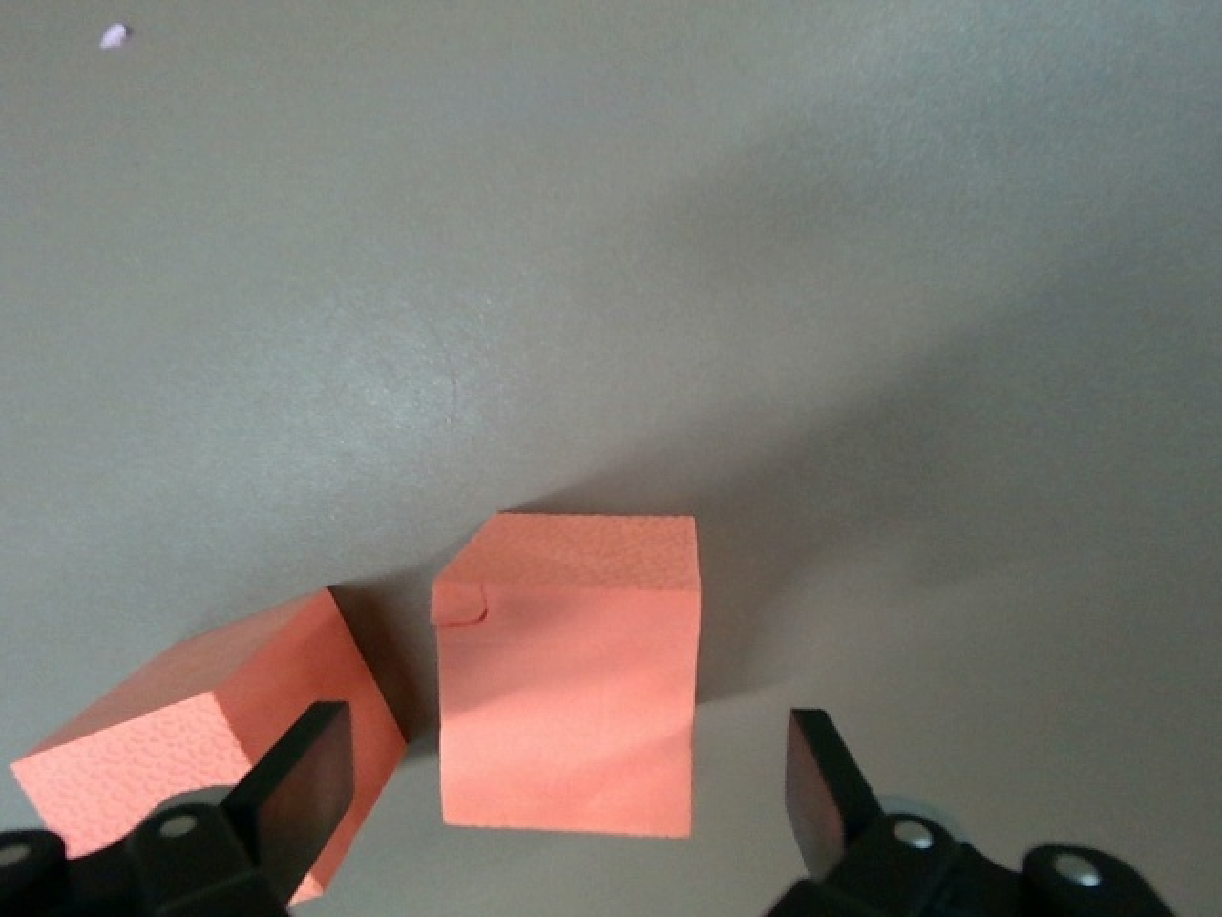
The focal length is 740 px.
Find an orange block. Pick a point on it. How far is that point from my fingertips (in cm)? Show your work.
Where the fingertips would meet: at (570, 746), depth ~ 16.4 cm
Orange block: at (566, 616), depth ~ 16.2 cm
Forward = object depth - fingertip depth = 16.2 - 16.4 = -0.2 cm
Right of the fingertips ~ -0.1 cm
Down from the fingertips ~ -3.0 cm
Distance = sqrt(forward**2 + right**2 + down**2) = sqrt((-0.2)**2 + (-0.1)**2 + (-3.0)**2) = 3.0 cm
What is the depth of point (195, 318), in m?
0.212
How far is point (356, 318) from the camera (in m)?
0.209
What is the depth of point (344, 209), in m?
0.203
